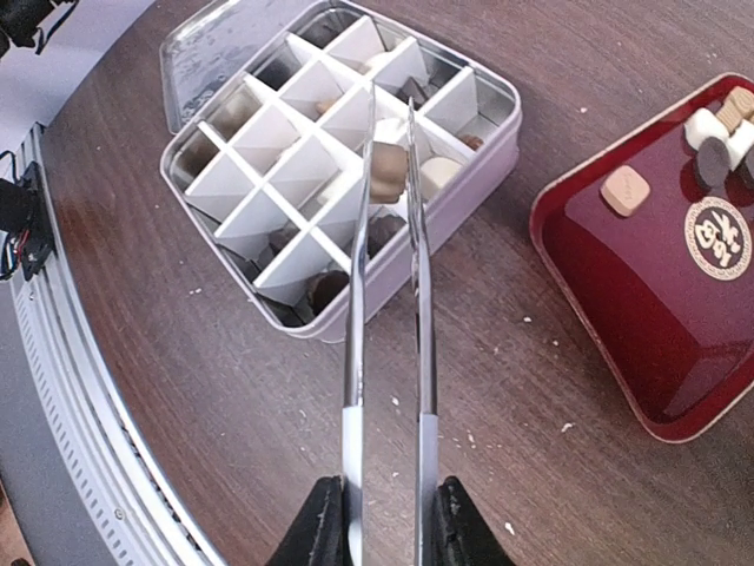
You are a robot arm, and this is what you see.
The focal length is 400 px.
Could you tell me how far to the left or right the red tray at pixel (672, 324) is from the fingers in cm? Answer in a sentence. Answer: The side-to-side move that centers the gripper on the red tray is 17.0 cm to the right.
Could you tell me how far to the left or right the chocolate at pixel (713, 162) is from the fingers in cm? Answer in a sentence. Answer: The side-to-side move that centers the gripper on the chocolate at pixel (713, 162) is 21.0 cm to the right.
How far away along the pointing direction is the red tray from the gripper fingertips in cm? Answer in a sentence. Answer: The approach depth from the fingertips to the red tray is about 10.5 cm.
In the wrist cam, what up/down offset separates the end effector's pointing axis from the chocolate at pixel (713, 162) in cm? Answer in a sentence. Answer: In the eye-in-hand camera, the up/down gap between the gripper's aim and the chocolate at pixel (713, 162) is 8.1 cm up.
The chocolate at pixel (713, 162): how far in front of the fingers, along the direction the hand points in cm? Answer in a sentence. Answer: In the gripper's forward direction, the gap from the tips to the chocolate at pixel (713, 162) measures 14.0 cm.
